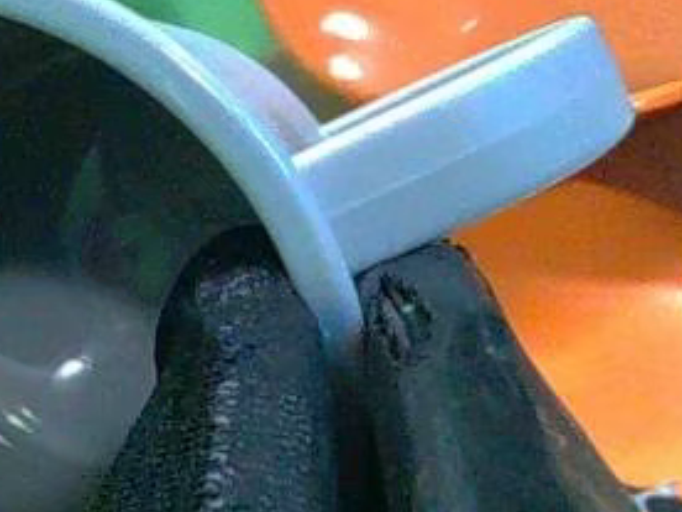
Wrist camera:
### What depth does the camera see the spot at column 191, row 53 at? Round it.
Looks like 7 cm.

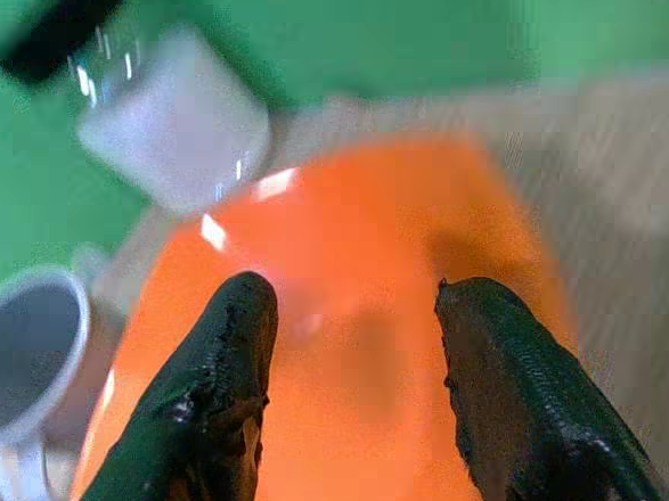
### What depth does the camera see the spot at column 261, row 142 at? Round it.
Looks like 32 cm.

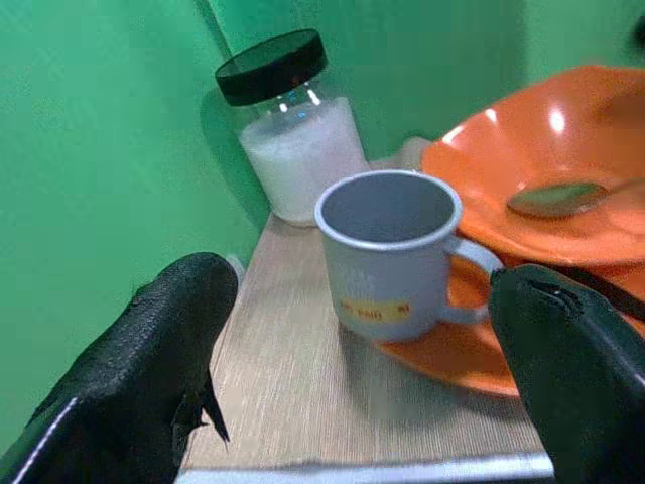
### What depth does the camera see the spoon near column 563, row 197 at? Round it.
Looks like 29 cm.

